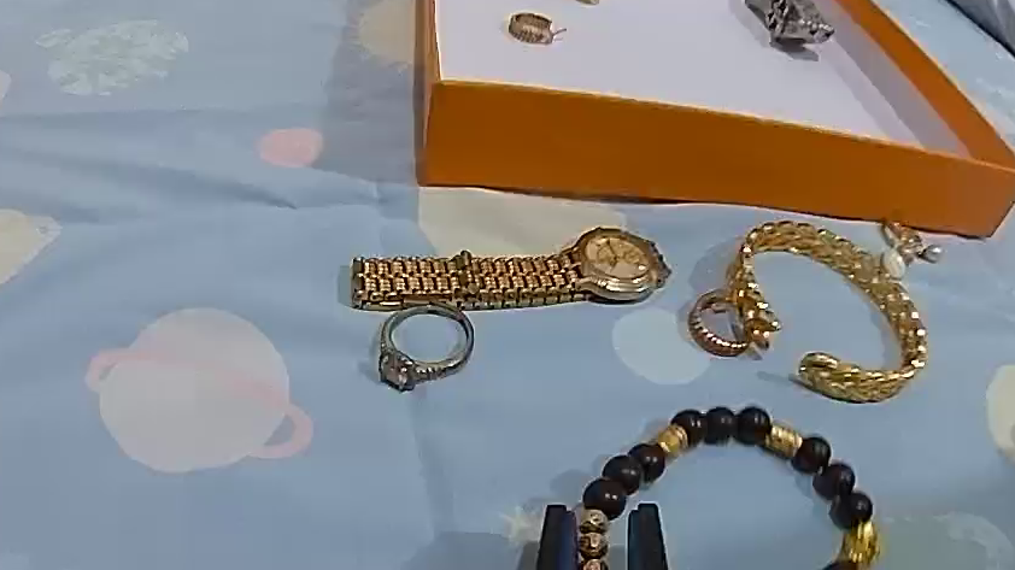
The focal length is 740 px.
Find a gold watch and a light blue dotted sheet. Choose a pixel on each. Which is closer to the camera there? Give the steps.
Gold watch: pixel (610, 265), depth ≈ 18.7 cm
Light blue dotted sheet: pixel (28, 456), depth ≈ 11.7 cm
Compare the depths: 11.7 < 18.7
Closer to the camera: light blue dotted sheet
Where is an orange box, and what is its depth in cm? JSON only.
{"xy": [851, 140], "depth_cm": 20.6}
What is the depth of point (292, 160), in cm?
19.0
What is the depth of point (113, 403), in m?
0.131
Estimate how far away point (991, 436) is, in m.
0.186
